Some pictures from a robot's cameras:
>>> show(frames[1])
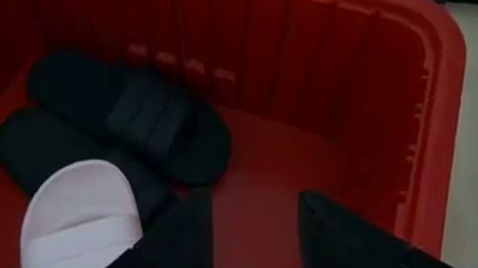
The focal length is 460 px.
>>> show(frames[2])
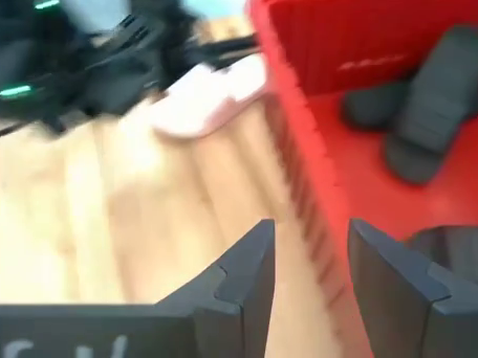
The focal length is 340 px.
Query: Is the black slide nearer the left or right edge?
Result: right
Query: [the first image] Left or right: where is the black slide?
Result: left
